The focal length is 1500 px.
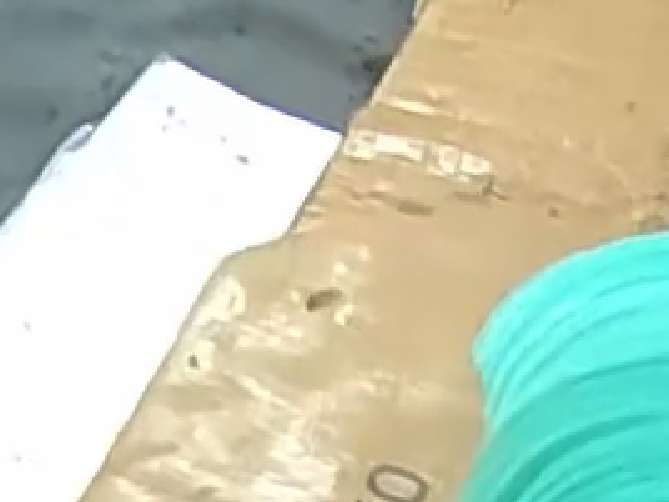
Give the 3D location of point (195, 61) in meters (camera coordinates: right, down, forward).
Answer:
(-0.043, -0.059, 0.475)

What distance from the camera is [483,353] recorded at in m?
0.366

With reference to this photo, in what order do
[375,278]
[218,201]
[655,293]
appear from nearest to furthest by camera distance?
1. [655,293]
2. [375,278]
3. [218,201]

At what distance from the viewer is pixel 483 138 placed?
42.9 centimetres

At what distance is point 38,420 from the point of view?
388 mm

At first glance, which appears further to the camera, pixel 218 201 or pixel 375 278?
pixel 218 201

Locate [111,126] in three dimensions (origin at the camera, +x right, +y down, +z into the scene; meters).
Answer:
(-0.066, -0.037, 0.453)

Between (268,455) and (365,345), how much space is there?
0.127ft

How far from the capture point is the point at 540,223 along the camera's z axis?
0.406 meters

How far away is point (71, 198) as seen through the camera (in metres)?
0.436

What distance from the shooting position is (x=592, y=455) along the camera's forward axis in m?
0.316

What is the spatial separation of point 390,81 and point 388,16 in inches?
1.54

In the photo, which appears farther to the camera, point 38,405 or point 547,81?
point 547,81

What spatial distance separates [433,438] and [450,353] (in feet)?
0.084

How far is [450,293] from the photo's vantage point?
386 mm

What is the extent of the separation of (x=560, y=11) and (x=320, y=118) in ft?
0.268

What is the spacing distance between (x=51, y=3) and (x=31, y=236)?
10.3 centimetres

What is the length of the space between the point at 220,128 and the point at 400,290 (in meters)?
0.097

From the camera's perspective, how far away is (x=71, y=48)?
48.0 centimetres

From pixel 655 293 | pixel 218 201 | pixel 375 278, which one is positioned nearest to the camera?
pixel 655 293

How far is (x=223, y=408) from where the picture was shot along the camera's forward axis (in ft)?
1.214

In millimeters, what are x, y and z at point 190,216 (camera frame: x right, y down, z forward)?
(-41, -10, 430)

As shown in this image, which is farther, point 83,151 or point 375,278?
point 83,151
